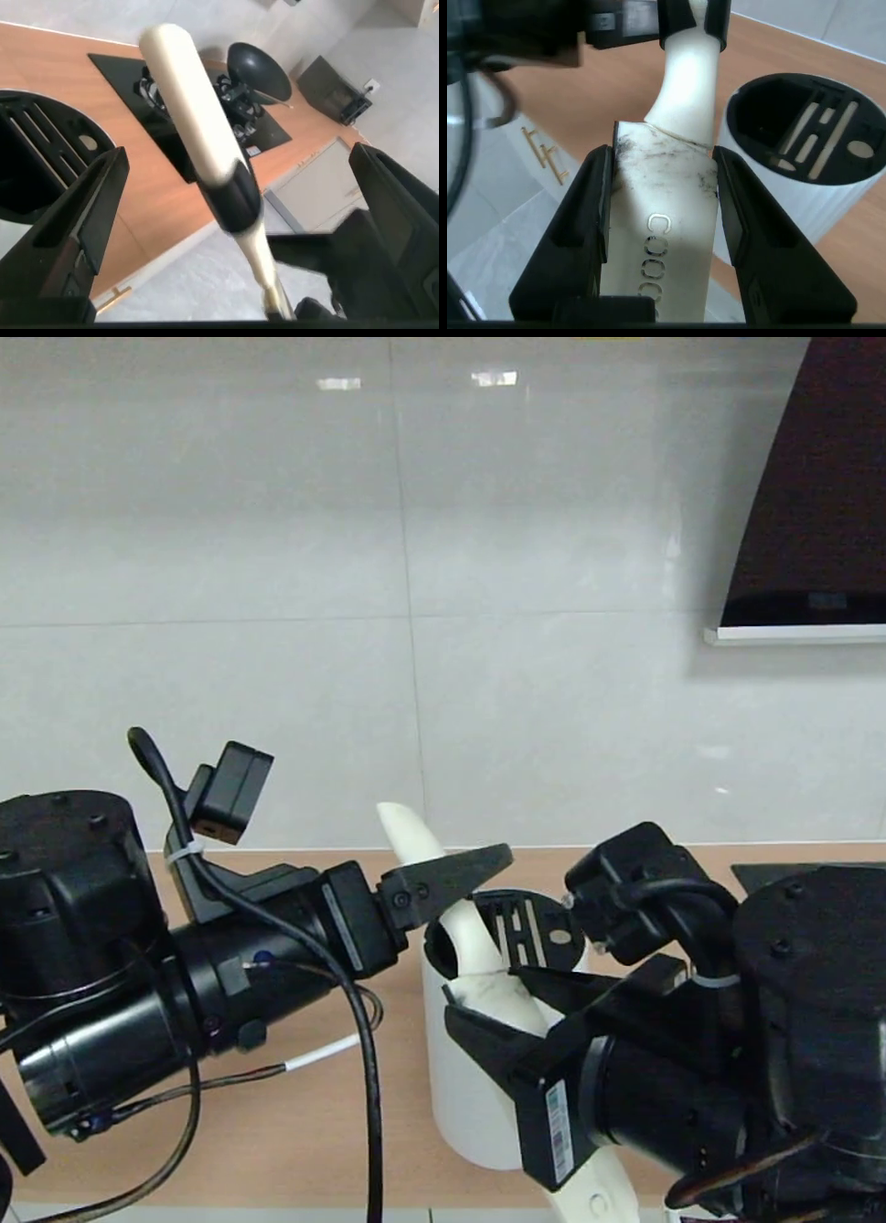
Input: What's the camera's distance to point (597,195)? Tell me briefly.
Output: Roughly 99 millimetres.
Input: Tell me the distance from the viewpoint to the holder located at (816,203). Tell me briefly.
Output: About 261 millimetres from the camera.
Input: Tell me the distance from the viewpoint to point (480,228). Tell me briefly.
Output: Close to 1226 millimetres.
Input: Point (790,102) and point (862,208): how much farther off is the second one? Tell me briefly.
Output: By about 139 millimetres.
